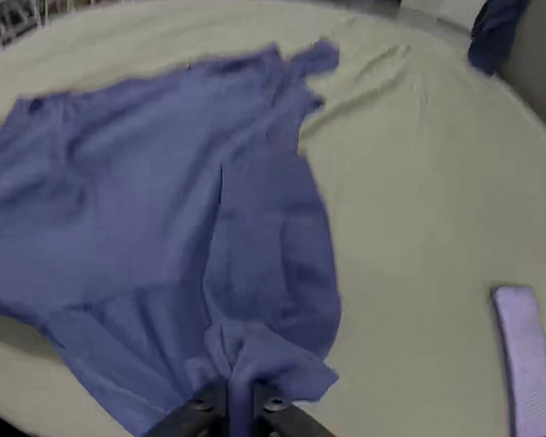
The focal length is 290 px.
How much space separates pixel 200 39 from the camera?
54.1 cm

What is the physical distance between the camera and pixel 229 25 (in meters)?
0.622

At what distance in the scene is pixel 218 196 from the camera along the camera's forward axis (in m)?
0.198

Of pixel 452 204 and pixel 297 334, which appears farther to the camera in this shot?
pixel 452 204

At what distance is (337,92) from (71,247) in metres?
0.409

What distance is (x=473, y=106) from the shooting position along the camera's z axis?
1.693 ft

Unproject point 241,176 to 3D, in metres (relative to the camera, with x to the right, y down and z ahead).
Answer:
(-0.023, -0.031, 0.212)

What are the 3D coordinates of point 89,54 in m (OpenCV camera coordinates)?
(-0.391, -0.384, 0.501)

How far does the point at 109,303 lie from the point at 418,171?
1.145ft

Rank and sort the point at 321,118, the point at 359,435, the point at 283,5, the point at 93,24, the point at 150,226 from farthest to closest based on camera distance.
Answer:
the point at 283,5 → the point at 93,24 → the point at 321,118 → the point at 150,226 → the point at 359,435

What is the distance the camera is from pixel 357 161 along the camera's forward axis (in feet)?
1.046

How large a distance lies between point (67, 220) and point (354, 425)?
28.7 cm

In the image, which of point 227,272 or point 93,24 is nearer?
point 227,272

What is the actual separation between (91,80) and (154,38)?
218mm

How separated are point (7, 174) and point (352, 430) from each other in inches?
14.06

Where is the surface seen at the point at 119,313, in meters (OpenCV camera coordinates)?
(-0.109, 0.065, 0.179)

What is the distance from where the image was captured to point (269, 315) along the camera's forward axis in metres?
0.194

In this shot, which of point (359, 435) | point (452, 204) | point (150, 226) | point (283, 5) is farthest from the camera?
point (283, 5)

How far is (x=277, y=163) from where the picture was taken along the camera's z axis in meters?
0.224

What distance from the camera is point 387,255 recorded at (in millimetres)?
244

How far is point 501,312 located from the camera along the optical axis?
0.217 m

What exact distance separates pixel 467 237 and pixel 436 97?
13.94 inches
